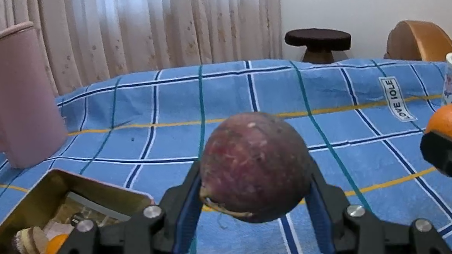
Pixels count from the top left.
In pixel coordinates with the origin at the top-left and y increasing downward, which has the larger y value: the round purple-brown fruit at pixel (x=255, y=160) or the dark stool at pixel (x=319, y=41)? the round purple-brown fruit
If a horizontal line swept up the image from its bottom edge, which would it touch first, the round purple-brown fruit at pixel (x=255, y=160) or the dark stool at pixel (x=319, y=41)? the round purple-brown fruit
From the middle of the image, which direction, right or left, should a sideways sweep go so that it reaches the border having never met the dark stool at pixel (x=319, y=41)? left
